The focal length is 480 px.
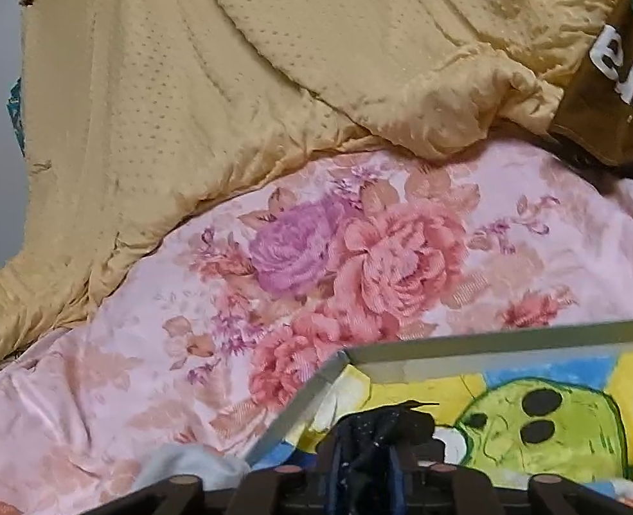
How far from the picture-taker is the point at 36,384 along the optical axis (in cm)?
40.9

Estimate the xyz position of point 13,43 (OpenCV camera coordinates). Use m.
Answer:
(-0.835, -0.619, 1.020)

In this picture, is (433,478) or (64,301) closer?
(433,478)

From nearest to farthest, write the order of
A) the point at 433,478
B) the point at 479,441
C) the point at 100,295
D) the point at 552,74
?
the point at 433,478, the point at 479,441, the point at 552,74, the point at 100,295

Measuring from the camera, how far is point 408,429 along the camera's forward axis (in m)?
0.132

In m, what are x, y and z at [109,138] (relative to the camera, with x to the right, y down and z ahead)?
(-0.381, -0.228, 0.805)

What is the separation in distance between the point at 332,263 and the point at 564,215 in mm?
233

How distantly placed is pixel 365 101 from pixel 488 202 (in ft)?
0.655

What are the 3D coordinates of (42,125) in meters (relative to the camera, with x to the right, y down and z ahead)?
(-0.624, -0.320, 0.931)

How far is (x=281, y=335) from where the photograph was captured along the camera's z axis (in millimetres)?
450

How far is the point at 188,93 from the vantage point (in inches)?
28.73

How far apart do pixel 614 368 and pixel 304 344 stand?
27.0 cm

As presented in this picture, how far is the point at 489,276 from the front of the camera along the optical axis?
387 mm

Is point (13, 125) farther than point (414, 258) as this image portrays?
Yes

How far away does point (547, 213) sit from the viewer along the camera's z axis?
0.411 meters

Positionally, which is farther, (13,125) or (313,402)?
(13,125)

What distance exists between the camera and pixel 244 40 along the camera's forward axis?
2.471ft

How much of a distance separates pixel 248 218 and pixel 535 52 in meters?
0.400

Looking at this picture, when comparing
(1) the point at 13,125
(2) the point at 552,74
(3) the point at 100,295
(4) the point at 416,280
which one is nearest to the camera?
(4) the point at 416,280

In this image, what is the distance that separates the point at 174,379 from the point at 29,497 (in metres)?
0.185

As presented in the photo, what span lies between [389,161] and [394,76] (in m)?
0.133

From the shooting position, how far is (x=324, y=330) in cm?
43.4

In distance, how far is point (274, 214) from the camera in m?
0.564
